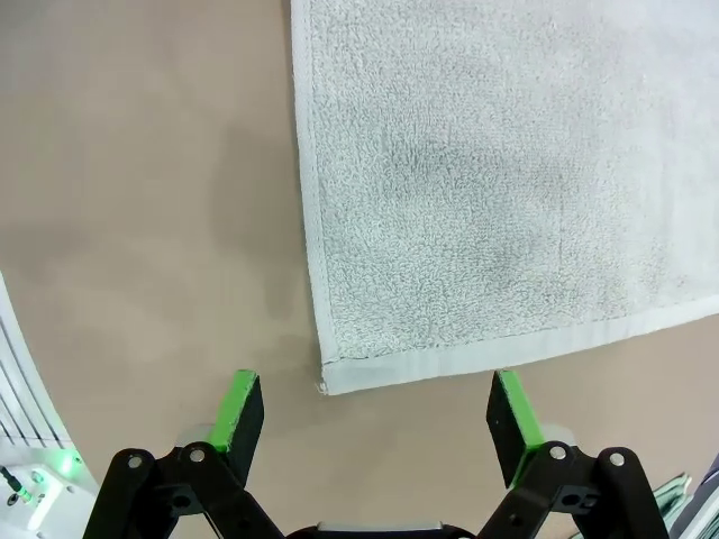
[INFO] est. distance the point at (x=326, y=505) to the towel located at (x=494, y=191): 19.7cm
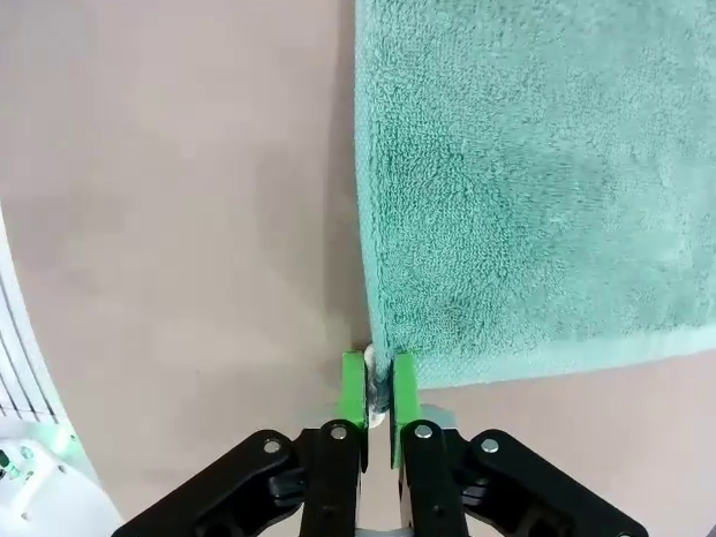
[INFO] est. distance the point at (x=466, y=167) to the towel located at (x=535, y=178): 2.7cm
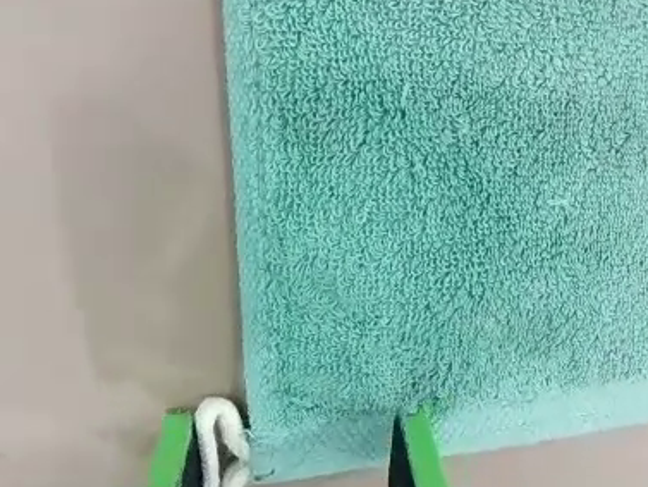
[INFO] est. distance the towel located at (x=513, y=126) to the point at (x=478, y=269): 3.5cm
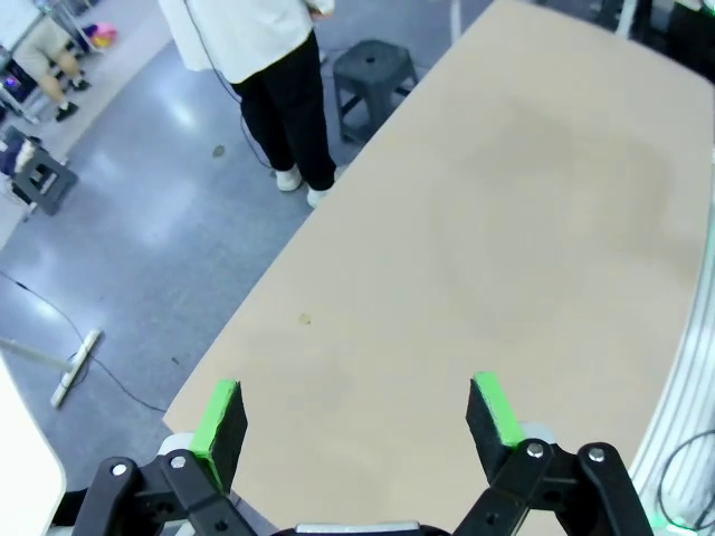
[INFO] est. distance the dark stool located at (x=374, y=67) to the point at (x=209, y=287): 114.6cm
